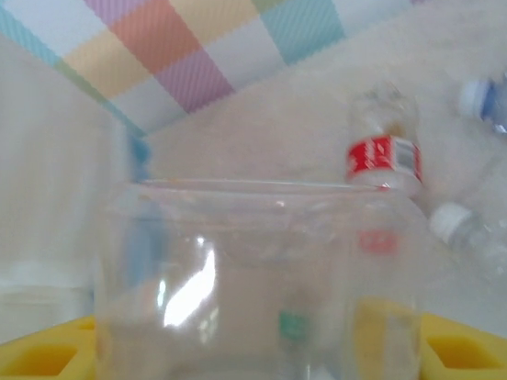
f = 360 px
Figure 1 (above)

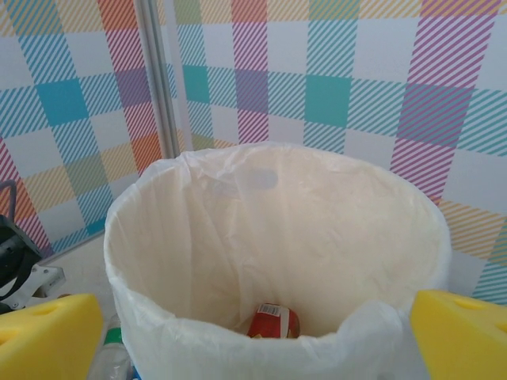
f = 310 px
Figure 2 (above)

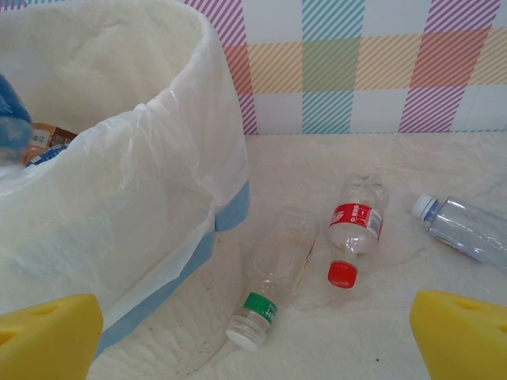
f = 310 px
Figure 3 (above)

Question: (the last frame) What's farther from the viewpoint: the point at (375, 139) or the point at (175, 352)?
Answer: The point at (375, 139).

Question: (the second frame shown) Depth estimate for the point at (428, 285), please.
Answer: Approx. 7.0 in.

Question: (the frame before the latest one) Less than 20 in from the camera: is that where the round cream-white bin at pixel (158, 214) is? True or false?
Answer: True.

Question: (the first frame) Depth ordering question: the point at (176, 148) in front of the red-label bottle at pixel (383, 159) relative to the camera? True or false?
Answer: False.

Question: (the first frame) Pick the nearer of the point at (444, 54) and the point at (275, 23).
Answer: The point at (444, 54).

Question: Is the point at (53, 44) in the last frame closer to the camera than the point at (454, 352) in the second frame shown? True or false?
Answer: False.

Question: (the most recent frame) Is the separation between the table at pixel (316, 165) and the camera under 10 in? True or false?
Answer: False.

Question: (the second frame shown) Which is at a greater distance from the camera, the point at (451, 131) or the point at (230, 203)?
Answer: The point at (451, 131).

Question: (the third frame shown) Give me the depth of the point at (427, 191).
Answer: Approx. 18.2 in.

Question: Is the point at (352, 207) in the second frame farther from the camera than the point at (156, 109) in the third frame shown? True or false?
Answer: True.

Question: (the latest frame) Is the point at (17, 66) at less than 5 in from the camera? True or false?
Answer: False.

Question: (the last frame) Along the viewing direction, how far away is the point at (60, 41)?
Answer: Approx. 11.3 in.

